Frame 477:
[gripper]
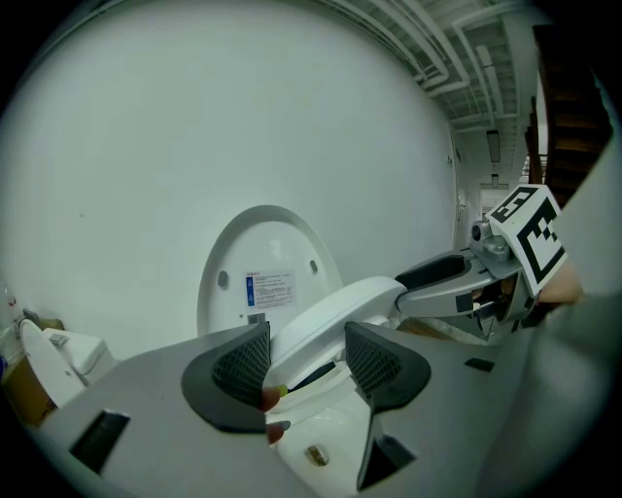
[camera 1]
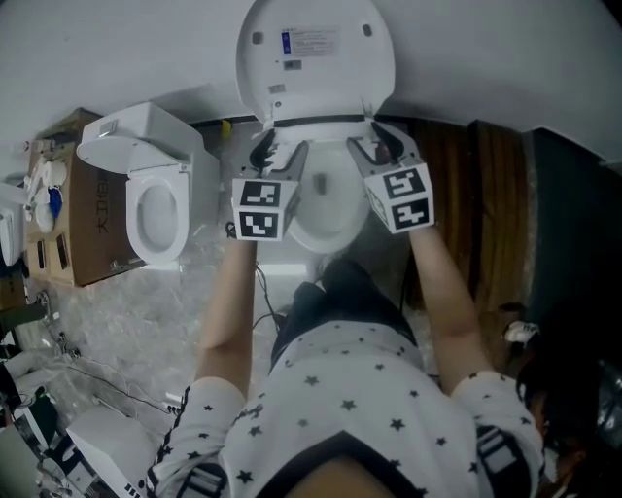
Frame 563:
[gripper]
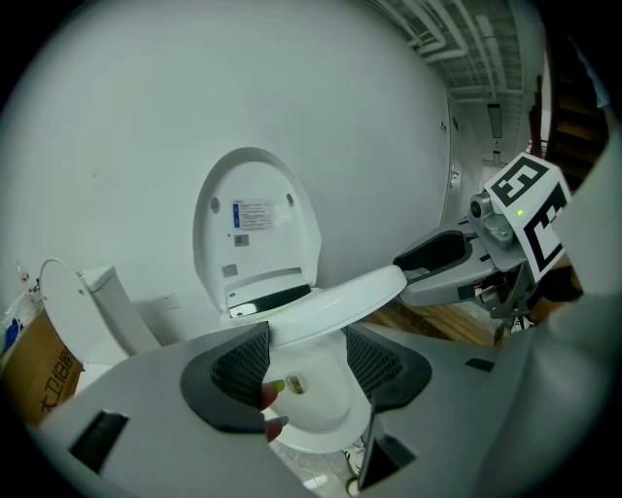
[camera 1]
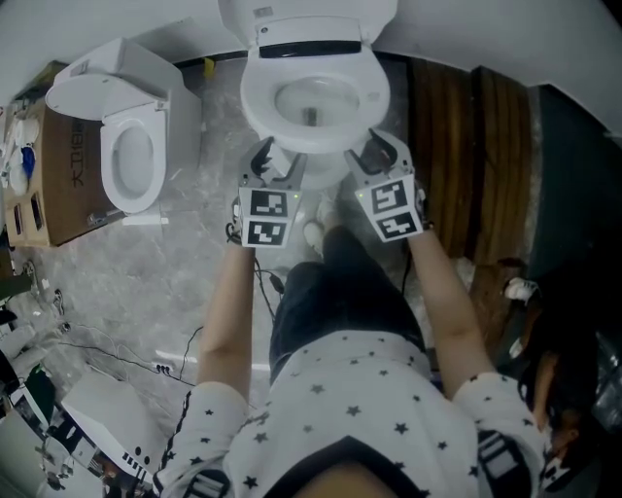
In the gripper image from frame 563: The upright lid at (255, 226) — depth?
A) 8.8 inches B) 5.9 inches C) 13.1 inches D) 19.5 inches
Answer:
D
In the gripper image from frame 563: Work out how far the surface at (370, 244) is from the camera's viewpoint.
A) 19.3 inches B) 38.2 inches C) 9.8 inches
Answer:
B
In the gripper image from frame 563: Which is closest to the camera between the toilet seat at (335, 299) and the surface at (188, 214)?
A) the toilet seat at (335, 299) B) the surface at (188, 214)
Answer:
A
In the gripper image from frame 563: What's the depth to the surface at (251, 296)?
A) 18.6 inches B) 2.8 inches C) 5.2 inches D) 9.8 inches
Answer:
A
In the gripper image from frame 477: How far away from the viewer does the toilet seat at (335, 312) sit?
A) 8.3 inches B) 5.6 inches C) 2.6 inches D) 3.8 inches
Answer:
D
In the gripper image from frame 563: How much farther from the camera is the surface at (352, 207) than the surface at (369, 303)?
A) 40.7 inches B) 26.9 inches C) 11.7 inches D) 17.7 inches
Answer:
B
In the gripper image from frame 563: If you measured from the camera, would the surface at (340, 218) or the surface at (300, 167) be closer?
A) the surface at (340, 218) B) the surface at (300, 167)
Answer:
B
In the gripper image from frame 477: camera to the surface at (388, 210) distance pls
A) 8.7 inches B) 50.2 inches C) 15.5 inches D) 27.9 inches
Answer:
D
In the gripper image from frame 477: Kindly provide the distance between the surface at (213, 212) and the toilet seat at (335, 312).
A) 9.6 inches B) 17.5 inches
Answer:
B
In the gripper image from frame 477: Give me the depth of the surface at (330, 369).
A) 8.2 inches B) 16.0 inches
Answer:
B
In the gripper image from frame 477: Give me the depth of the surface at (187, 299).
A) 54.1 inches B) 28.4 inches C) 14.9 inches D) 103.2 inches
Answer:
C
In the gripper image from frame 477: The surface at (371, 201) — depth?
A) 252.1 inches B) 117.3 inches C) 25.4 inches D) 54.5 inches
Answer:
C
